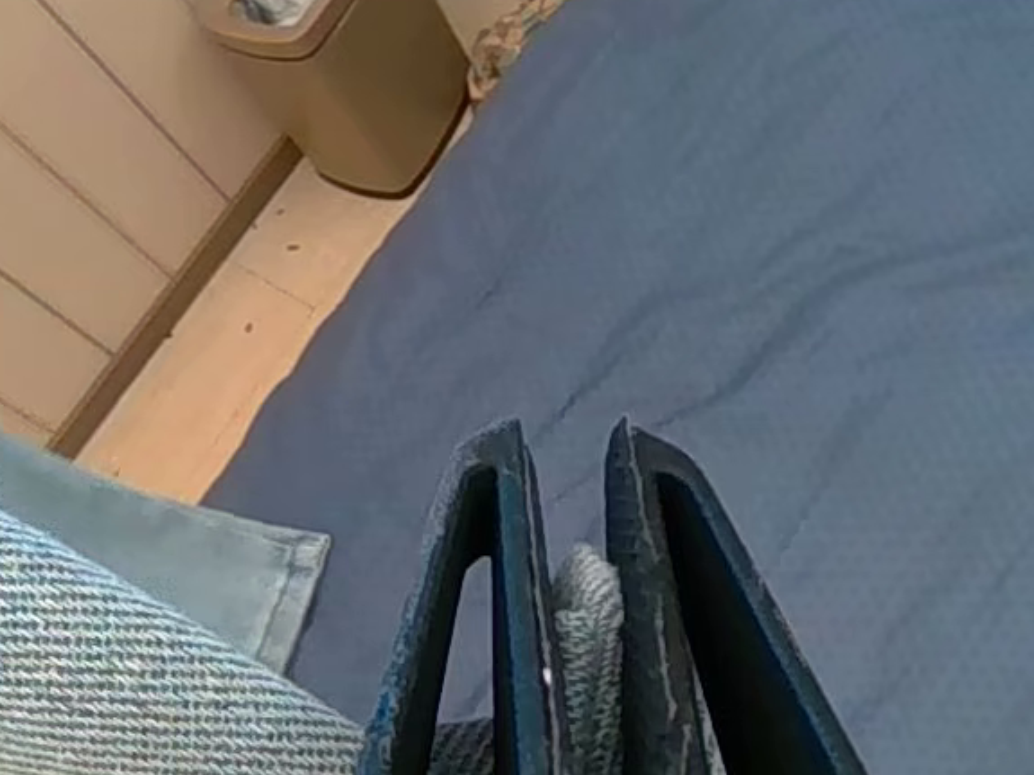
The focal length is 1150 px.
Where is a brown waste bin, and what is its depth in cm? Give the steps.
Location: (356, 74)
Opposite edges: (268, 114), (437, 4)
Span in pixels = sqrt((437 - 268)^2 + (114 - 4)^2) = 202 px
Physical span: about 25.5 cm
Depth = focal length * physical span / span in pixels = 1150 * 25.5 / 202 = 145.2 cm
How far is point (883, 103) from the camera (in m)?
0.60
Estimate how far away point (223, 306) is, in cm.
165.0
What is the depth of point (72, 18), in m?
1.29
